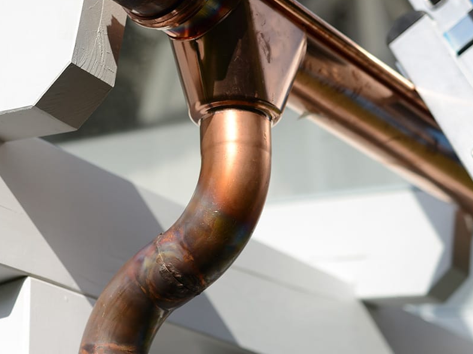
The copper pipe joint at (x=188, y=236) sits 4.5 feet from the camera.
